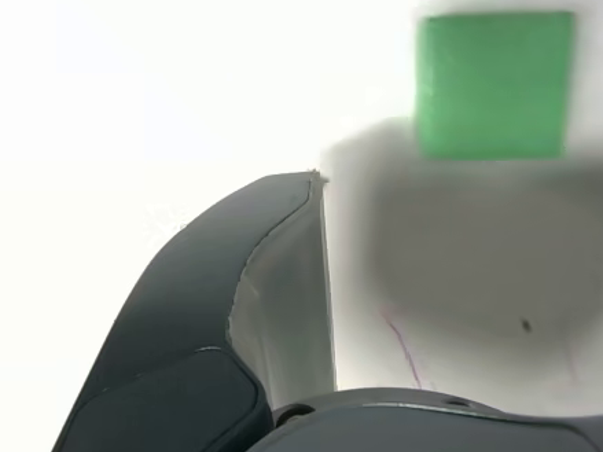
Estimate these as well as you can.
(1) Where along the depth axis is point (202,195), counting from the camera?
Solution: 21.0 cm.
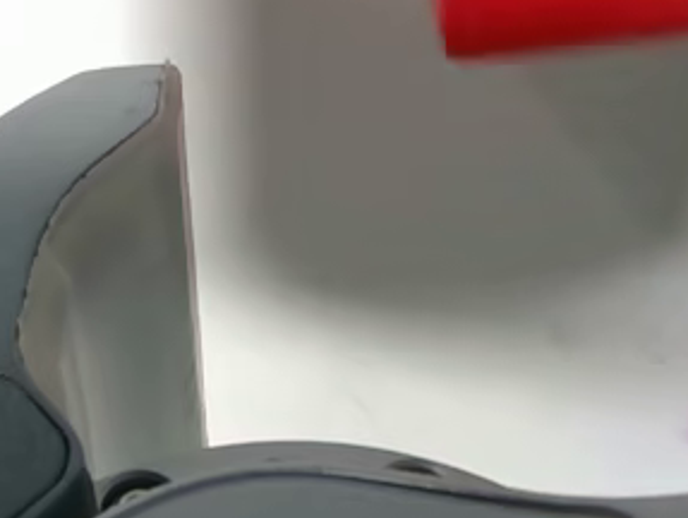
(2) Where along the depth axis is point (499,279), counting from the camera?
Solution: 21.9 cm.
